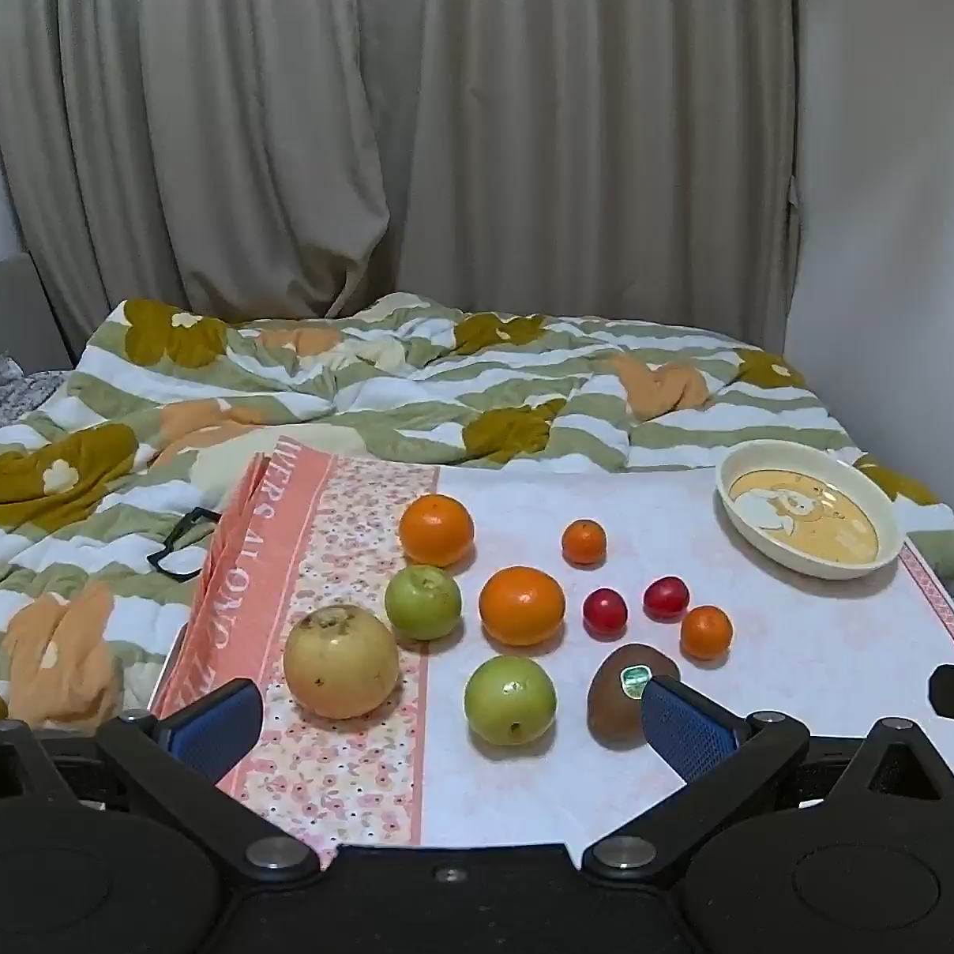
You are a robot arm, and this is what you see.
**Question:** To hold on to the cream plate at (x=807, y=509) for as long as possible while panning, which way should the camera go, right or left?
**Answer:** Right.

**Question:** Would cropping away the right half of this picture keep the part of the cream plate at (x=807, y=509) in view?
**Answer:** No.

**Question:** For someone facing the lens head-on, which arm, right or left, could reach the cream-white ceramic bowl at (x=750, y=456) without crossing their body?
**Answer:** Left.

